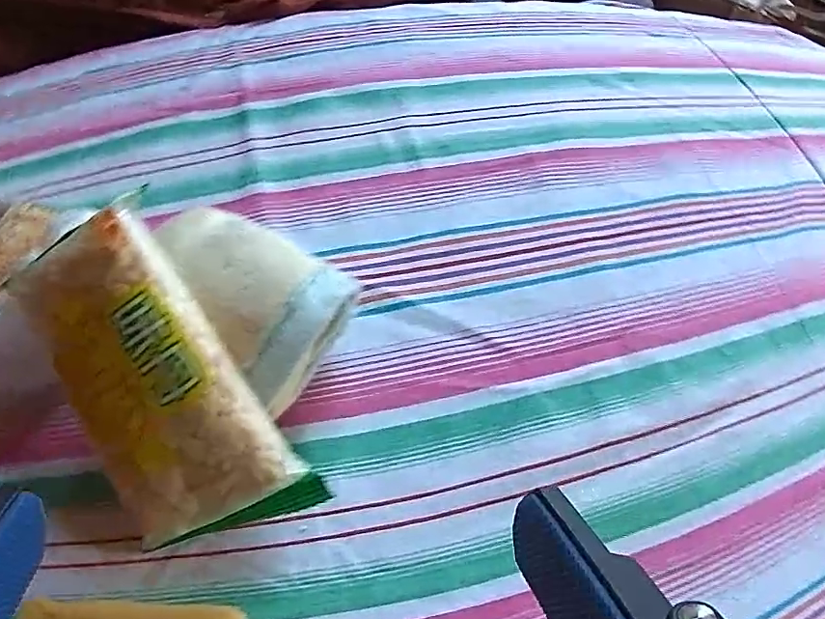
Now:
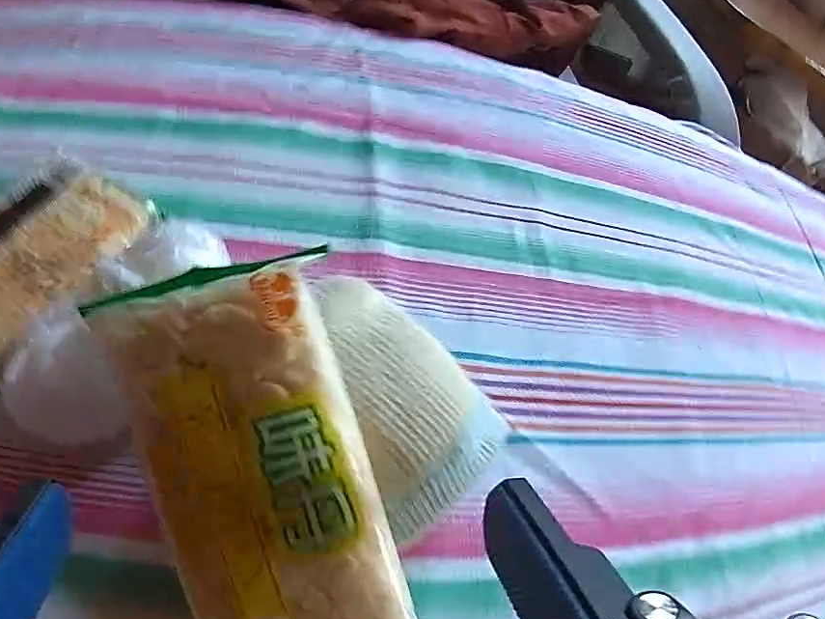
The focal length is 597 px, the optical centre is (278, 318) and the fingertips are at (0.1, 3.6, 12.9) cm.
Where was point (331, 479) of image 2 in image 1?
[172, 342]
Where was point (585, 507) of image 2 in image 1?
[485, 348]
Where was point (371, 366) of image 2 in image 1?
[210, 262]
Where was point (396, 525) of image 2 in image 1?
[255, 378]
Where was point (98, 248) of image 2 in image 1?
[30, 252]
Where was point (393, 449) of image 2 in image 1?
[237, 318]
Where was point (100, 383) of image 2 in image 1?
[24, 334]
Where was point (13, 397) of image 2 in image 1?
out of view
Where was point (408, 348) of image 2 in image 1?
[240, 242]
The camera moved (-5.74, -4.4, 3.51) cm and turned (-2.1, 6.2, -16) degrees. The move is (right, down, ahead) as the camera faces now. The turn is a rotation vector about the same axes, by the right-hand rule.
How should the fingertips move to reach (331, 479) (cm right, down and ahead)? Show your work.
In image 1: (172, 342)
Lens distortion: small
With the camera's turn undone = (172, 342) rotated by (2.1, -6.2, 16) degrees = (105, 281)
Parallax in x = 105 - 331 = -226 px
Pixels from centre = 105 - 278 = -173 px
Depth = (focal length * move right - pixels from centre * move ahead) / parallax = (597 * (-5.74) - (-173) * 3.51) / (-226) = (-3426.78 - (-607.23)) / (-226) = -2819.55 / (-226) = 12.5 cm
Right of the camera: about 1.2 cm
Down from the camera: about 3.5 cm
From the fingertips = (right, down, depth) - fingertips = (1.2, 3.5, 12.5) - (0.1, 3.6, 12.9) = (1.1, -0.1, -0.4) cm
Between the fingers? yes
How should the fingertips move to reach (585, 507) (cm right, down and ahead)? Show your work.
In image 1: (485, 348)
Lens distortion: too large to triangulate
Estimated depth: about 17.5 cm
Right of the camera: about 10.4 cm
Down from the camera: about 6.4 cm
From the fingertips = (right, down, depth) - fingertips = (10.4, 6.4, 17.5) - (0.1, 3.6, 12.9) = (10.3, 2.8, 4.6) cm
Between the fingers? no
